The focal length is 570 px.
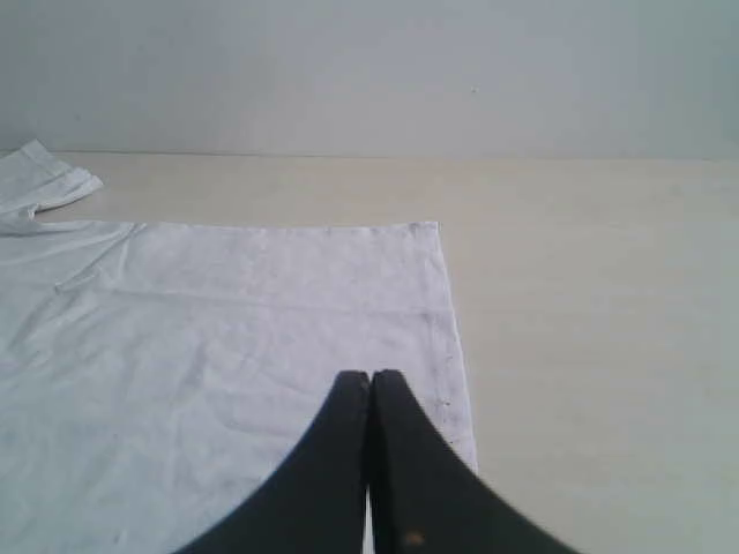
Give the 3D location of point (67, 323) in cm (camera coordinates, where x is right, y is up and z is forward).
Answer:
(-21.7, -5.0, 41.4)

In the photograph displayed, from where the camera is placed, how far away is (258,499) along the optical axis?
72 mm

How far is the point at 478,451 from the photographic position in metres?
0.328

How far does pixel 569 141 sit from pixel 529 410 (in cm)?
39.5

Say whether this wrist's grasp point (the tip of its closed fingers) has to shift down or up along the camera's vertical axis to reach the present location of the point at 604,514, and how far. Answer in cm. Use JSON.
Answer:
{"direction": "down", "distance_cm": 10.2}

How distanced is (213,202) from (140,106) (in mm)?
166

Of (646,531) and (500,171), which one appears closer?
(646,531)

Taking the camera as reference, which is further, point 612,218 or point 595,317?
point 612,218

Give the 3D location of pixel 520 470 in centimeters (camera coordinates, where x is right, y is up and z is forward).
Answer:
(8.4, -12.0, 31.8)

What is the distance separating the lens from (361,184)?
61.4cm

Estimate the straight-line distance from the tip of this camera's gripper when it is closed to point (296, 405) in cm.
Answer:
24.7

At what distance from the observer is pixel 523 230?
1.745 ft

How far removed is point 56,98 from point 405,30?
0.397 m

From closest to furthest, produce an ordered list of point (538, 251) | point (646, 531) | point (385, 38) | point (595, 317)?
point (646, 531) < point (595, 317) < point (538, 251) < point (385, 38)

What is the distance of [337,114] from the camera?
0.643 m

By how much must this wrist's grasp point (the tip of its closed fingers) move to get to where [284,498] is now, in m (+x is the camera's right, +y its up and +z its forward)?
(-0.010, 0.001, -0.048)

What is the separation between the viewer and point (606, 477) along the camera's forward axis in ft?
1.031

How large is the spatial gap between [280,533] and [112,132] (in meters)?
0.693

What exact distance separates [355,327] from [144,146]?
0.407 meters

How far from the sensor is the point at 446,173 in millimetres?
635

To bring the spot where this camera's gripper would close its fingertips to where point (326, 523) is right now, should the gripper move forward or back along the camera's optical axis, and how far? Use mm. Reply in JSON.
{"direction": "back", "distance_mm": 54}

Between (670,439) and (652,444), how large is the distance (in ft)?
0.042

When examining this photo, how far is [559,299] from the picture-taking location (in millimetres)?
445

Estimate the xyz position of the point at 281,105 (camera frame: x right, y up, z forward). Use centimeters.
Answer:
(-9.7, 16.7, 63.9)

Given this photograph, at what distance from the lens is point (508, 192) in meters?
0.596

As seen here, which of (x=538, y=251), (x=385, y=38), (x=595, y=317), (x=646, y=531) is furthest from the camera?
(x=385, y=38)
